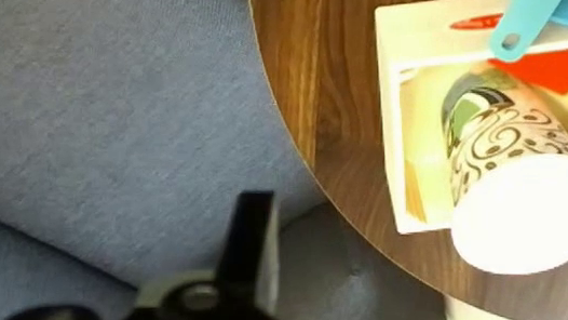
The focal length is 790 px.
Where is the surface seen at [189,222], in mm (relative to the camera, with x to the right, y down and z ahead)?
(-170, 112, 1460)

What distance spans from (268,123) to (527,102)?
2.965 ft

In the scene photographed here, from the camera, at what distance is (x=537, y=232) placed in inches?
16.87

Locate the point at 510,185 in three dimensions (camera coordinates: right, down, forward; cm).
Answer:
(11.9, 1.3, 41.0)

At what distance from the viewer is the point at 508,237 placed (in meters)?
0.428

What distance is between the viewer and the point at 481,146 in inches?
16.93

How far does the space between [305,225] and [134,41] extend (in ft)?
1.635

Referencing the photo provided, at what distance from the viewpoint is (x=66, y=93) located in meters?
1.267

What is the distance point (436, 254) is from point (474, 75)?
0.603 feet

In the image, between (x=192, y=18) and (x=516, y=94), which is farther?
(x=192, y=18)

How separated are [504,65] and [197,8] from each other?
796 mm

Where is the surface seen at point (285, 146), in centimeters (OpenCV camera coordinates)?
(0.4, -2.4, 137.3)

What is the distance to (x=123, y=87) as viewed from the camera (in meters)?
1.263

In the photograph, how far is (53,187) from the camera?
1391 millimetres

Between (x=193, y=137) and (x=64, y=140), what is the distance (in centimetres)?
20.9

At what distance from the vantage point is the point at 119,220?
56.90 inches

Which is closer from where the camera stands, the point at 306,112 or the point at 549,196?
the point at 549,196

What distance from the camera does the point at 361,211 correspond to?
1.900 ft

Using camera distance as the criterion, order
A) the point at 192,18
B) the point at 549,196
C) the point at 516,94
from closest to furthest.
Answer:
the point at 549,196 < the point at 516,94 < the point at 192,18

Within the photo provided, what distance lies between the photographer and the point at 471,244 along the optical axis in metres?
0.430

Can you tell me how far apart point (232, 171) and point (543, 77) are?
3.135 ft

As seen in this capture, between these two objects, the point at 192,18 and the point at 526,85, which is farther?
the point at 192,18

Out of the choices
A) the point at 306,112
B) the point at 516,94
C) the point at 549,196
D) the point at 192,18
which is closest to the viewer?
the point at 549,196
